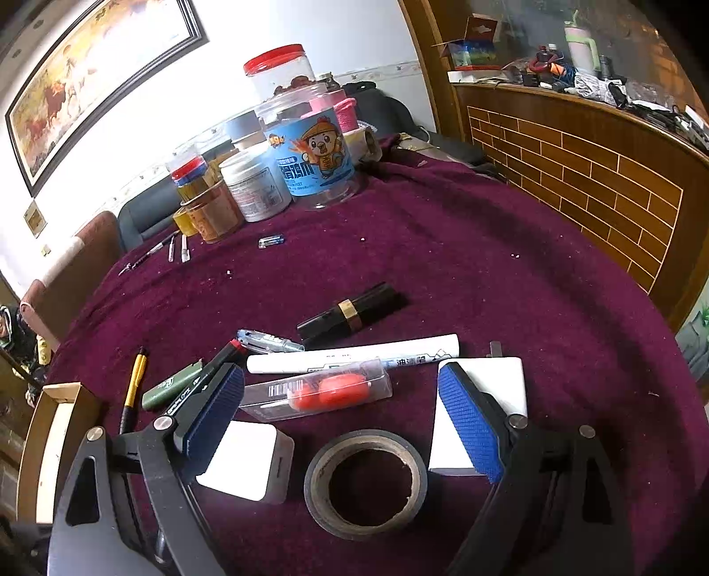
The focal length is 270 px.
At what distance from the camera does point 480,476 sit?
3.83 inches

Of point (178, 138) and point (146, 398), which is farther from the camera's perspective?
point (178, 138)

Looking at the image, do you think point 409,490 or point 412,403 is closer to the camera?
point 409,490

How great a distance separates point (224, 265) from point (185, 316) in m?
0.088

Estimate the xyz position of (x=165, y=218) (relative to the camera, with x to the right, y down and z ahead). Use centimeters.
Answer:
(-99.7, -40.8, 127.5)

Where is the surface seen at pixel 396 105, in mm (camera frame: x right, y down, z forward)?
(292, -978, 1181)

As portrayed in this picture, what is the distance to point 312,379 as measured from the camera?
149mm

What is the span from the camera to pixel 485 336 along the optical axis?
6.05 inches

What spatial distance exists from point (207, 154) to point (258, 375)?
1482 mm

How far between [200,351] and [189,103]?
164.6 cm

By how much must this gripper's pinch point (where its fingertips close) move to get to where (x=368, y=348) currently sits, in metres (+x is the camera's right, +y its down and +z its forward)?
(0.015, -0.002, 0.031)

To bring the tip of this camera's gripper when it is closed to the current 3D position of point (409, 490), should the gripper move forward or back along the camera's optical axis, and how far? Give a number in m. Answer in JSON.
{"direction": "back", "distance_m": 0.025}

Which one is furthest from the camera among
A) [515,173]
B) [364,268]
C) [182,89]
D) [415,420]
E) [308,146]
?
[182,89]

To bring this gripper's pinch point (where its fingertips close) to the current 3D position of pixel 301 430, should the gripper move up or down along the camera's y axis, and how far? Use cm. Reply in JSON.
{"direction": "down", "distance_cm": 4.7}

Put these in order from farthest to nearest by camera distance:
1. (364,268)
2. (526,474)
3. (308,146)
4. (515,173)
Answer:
(515,173), (308,146), (364,268), (526,474)

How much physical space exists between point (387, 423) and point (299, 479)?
0.059m

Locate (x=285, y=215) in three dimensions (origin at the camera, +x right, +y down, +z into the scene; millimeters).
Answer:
(-79, -107, 375)

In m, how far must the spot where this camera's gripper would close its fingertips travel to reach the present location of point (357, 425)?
0.042

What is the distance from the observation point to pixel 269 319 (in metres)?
0.228

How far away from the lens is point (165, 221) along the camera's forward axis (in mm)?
1274

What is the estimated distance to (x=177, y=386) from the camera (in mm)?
185

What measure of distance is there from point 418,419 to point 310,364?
2.89 inches

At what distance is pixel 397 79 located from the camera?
1.244 metres

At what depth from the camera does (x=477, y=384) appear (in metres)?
0.110

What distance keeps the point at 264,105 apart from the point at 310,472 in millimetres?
361

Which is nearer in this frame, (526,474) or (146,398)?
(526,474)

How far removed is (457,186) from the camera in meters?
0.246
